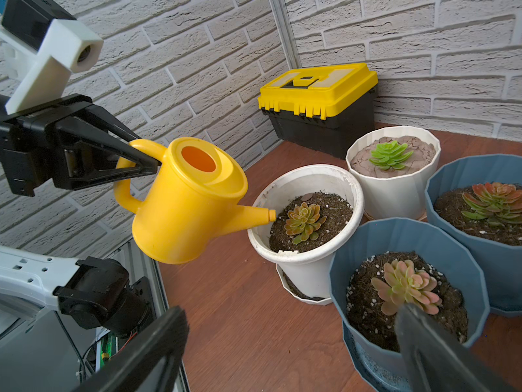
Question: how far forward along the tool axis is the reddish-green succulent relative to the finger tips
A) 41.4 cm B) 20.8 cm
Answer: B

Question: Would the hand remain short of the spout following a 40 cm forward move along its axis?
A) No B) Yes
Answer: A

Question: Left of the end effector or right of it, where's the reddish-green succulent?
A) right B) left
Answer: A

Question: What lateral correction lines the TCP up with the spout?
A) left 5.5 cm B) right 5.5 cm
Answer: A

